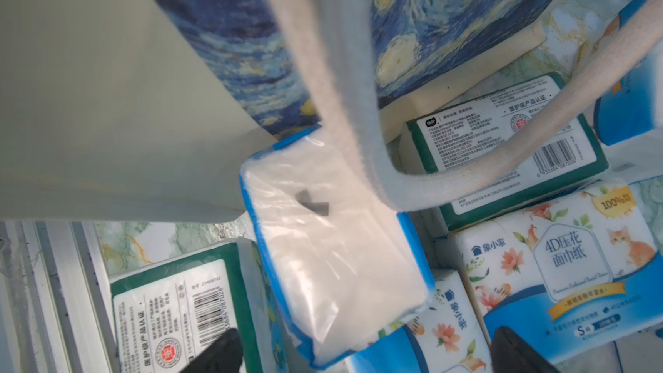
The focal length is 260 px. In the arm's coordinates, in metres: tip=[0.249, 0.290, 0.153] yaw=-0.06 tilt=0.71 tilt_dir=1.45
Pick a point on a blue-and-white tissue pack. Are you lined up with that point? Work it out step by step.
Blue-and-white tissue pack: at (342, 252)
Where the gripper would land if it went straight down: (359, 330)
Offset right in the picture ~ -0.008 m
Offset up in the picture ~ 0.031 m
Picture right, in the arm's axes = (cos(yaw), sin(yaw)) = (cos(-0.06), sin(-0.06)) = (0.998, -0.060)
Picture up, in the arm's axes = (-sin(yaw), cos(yaw)) = (0.060, 0.998)
Move = offset right * picture right + offset up * picture up = -0.008 * (0.998, -0.060) + 0.031 * (0.060, 0.998) = (-0.006, 0.031) m
Target = tip + move = (0.249, 0.290) + (-0.006, 0.031) = (0.243, 0.321) m
Length of the move = sqrt((-0.006)**2 + 0.031**2) = 0.032 m
Lined up (within 0.02 m)? 0.032 >= 0.02, so no
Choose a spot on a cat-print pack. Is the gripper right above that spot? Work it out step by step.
Cat-print pack: at (563, 268)
Where the gripper would land if it went straight down: (359, 330)
Offset right in the picture ~ 0.142 m
Offset up in the picture ~ 0.025 m
Picture right, in the arm's axes = (cos(yaw), sin(yaw)) = (cos(-0.06), sin(-0.06)) = (0.998, -0.060)
Picture up, in the arm's axes = (-sin(yaw), cos(yaw)) = (0.060, 0.998)
Move = offset right * picture right + offset up * picture up = 0.142 * (0.998, -0.060) + 0.025 * (0.060, 0.998) = (0.143, 0.016) m
Target = tip + move = (0.249, 0.290) + (0.143, 0.016) = (0.392, 0.306) m
Length of the move = sqrt(0.143**2 + 0.016**2) = 0.144 m
Lined up (within 0.02 m)? 0.144 >= 0.02, so no
